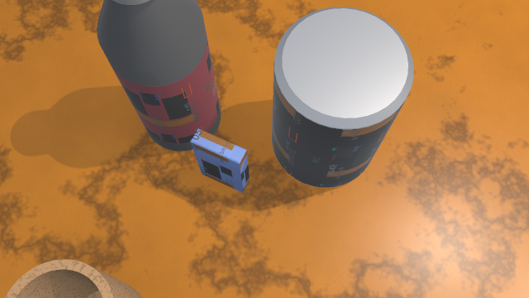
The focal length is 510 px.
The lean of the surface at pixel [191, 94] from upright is 0 deg.
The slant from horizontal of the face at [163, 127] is 90 deg.
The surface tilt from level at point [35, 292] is 90 deg.
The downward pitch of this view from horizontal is 69 deg.
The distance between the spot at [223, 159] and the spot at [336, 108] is 0.08 meters.
